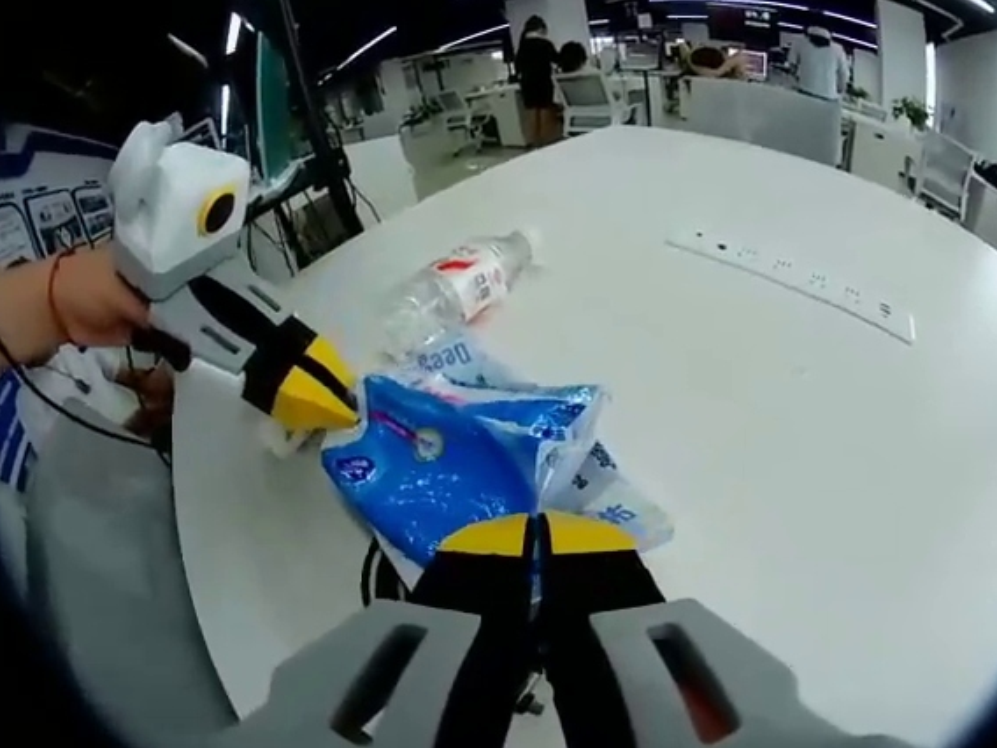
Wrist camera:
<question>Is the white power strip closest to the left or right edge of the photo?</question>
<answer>right</answer>
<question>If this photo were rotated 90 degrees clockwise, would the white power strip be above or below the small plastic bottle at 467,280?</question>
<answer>below</answer>
